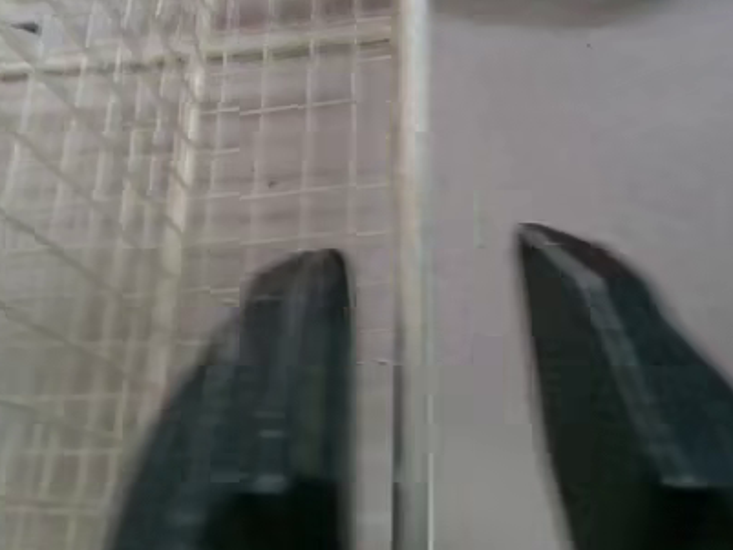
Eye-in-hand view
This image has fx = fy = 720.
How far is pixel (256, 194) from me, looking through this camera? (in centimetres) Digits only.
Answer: 22.9
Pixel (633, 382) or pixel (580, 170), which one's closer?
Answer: pixel (633, 382)
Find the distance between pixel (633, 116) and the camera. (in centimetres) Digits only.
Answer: 22.0
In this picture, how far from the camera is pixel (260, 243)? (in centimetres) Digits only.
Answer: 22.2
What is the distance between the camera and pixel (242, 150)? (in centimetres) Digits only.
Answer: 23.6
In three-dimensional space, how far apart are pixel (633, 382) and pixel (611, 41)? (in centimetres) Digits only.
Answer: 19.4
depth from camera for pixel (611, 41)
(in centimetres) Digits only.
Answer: 23.0
